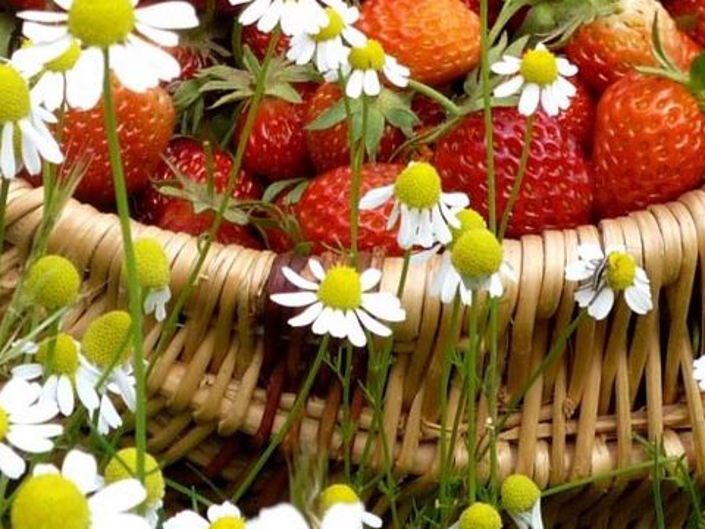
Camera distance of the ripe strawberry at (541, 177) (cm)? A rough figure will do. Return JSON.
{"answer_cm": 62}
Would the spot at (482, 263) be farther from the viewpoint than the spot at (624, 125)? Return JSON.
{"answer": false}
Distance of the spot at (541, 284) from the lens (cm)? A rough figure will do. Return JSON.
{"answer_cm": 59}
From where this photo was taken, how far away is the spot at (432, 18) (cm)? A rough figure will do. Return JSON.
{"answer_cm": 65}
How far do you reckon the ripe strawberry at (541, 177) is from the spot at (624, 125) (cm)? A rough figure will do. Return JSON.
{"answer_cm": 2}
